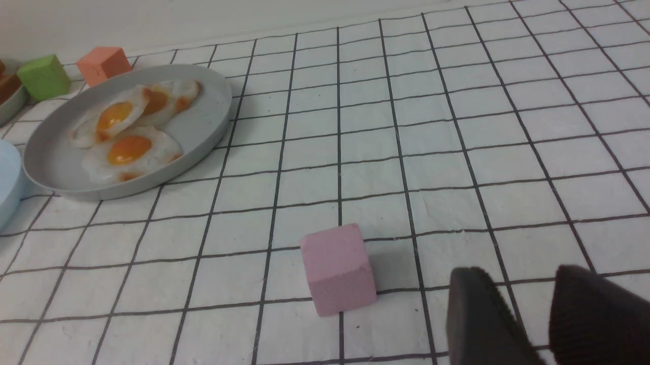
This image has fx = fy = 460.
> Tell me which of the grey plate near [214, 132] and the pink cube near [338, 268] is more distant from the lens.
grey plate
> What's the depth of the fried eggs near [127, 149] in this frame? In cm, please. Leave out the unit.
40.0
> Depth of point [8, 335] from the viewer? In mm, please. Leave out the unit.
289
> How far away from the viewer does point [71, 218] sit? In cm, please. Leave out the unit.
36.2
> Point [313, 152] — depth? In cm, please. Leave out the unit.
37.4
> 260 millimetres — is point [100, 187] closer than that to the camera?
Nope
